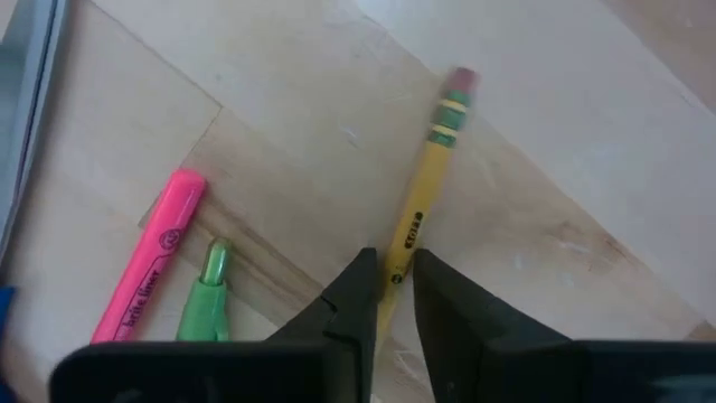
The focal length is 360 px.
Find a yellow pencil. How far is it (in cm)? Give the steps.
Position in the image: (449, 119)
Edge pixels: (377, 327), (465, 69)
Size in the image = √((465 − 377)² + (327 − 69)²) = 273 px
Actual size ≈ 7.4 cm
Depth = focal length × actual size ÷ size in the image = 360 × 7.4 ÷ 273 = 9.8 cm
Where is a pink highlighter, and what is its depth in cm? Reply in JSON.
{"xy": [180, 196], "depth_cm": 9.2}
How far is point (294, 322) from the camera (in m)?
0.064
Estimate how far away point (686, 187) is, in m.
0.101
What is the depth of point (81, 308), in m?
0.100
